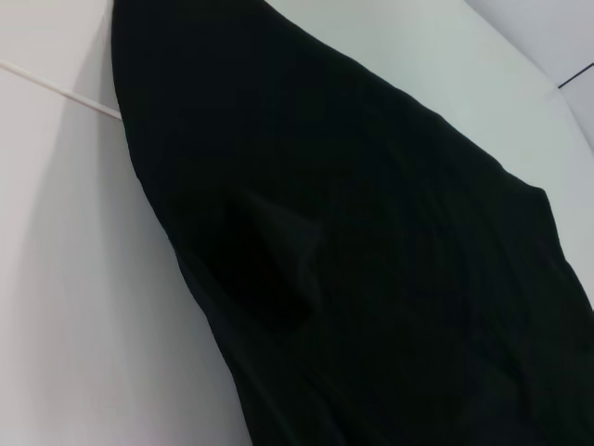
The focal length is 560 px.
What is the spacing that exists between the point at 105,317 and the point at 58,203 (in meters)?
0.053

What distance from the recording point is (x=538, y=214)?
58.8 centimetres

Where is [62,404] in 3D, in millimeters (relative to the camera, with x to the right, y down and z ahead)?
(-79, 62, 198)

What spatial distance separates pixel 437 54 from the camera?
66.3cm

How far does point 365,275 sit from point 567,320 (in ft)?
0.880

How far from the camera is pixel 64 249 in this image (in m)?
0.228

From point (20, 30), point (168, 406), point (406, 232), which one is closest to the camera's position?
point (168, 406)

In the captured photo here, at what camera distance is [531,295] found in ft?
1.591

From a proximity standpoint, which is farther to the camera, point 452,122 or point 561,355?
point 452,122

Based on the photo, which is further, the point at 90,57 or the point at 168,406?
the point at 90,57

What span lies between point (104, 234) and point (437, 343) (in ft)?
0.701

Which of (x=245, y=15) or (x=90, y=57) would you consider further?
(x=245, y=15)

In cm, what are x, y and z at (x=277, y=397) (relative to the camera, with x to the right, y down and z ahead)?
(-0.6, 7.6, 25.2)

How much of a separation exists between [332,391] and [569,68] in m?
0.950

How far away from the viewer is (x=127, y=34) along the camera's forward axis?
1.024 ft

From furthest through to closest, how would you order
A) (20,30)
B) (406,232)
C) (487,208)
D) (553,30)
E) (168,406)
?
(553,30), (487,208), (406,232), (20,30), (168,406)

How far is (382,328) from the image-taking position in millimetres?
325

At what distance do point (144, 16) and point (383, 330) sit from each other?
22.6 centimetres

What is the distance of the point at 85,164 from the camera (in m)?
0.256

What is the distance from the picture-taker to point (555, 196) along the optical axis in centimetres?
68.8

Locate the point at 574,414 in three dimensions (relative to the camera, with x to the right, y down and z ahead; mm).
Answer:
(214, 143, 431)

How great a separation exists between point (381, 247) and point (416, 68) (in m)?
0.298

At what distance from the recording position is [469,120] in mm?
622
